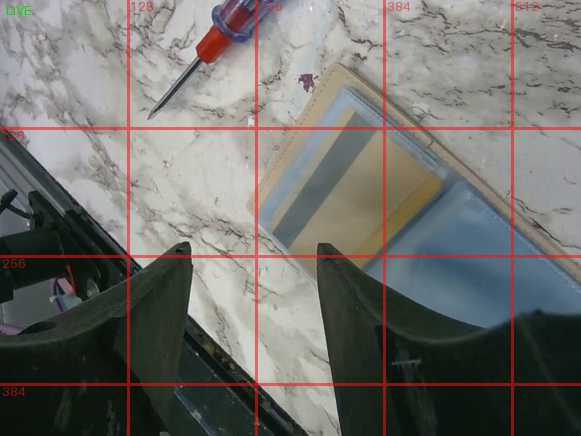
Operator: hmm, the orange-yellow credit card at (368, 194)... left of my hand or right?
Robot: Right
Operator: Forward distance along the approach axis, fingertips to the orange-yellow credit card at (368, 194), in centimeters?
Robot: About 3.6 centimeters
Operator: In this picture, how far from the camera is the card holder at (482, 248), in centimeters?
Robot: About 15.0 centimeters
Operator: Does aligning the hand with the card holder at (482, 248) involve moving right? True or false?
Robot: True
